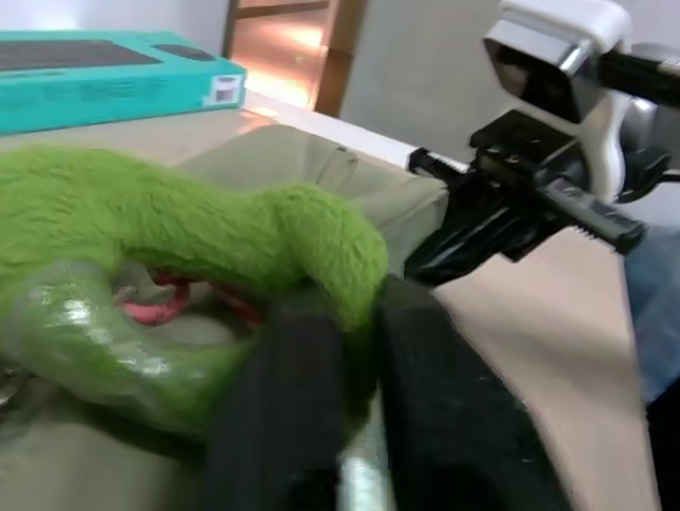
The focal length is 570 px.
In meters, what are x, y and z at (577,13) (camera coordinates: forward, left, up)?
(0.205, -0.084, 0.086)

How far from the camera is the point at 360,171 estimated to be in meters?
0.176

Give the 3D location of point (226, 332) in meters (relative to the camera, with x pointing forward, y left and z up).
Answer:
(0.103, 0.021, -0.014)

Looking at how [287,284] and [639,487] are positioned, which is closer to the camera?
[287,284]

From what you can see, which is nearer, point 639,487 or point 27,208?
point 27,208

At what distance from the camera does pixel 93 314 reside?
0.286ft

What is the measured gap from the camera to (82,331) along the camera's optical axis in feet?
0.279

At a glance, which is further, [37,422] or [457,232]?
[457,232]

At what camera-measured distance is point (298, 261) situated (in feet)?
0.313

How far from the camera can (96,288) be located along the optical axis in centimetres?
9.1

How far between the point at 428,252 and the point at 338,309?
0.478ft

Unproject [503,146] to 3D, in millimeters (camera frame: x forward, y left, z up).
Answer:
(253, -71, 48)

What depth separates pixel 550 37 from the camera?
0.684ft

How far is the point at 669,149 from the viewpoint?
0.953 ft

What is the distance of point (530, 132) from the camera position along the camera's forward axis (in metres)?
0.256

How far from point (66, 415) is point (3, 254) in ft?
0.101

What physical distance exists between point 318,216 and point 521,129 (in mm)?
191

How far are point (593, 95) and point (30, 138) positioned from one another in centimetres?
43.6

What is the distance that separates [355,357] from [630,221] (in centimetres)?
17.3

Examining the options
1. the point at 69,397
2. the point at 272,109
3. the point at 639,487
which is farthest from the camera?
the point at 272,109

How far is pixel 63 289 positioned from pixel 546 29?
0.192 meters

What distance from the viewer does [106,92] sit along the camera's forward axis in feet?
1.710

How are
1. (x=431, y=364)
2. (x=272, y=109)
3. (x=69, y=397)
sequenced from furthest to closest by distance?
1. (x=272, y=109)
2. (x=69, y=397)
3. (x=431, y=364)
